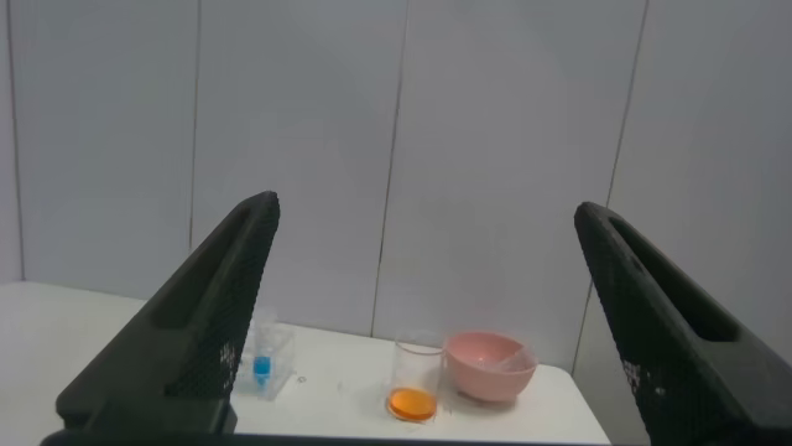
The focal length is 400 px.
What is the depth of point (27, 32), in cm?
79.2
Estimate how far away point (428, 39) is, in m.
0.715
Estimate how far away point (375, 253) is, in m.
0.790
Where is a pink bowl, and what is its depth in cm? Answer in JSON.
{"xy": [477, 348], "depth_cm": 71.5}
